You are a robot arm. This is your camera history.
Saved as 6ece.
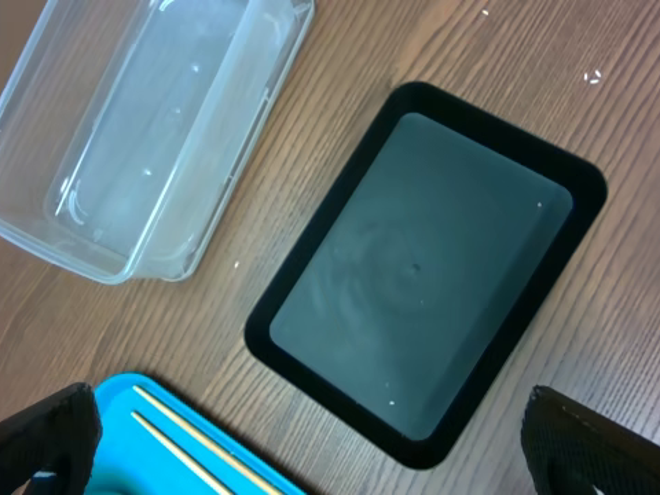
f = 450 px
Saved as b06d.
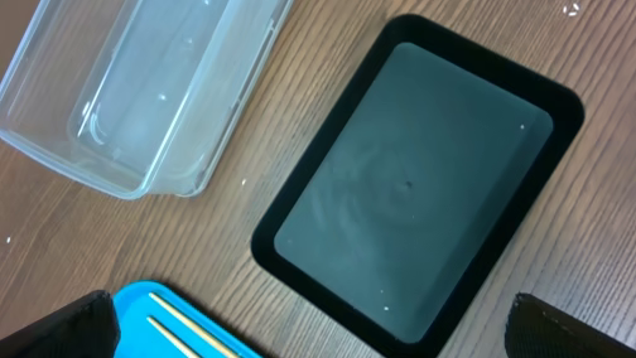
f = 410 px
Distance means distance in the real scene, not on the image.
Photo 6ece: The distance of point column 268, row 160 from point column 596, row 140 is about 11 inches.
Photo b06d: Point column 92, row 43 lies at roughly 18 inches from the camera.
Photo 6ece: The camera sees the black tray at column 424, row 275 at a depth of 15 inches.
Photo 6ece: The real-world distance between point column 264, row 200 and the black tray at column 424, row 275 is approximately 6 inches.
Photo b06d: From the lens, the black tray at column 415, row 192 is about 15 inches away.
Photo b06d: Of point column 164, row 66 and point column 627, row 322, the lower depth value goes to point column 627, row 322.
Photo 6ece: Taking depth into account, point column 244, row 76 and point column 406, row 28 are 6 inches apart.
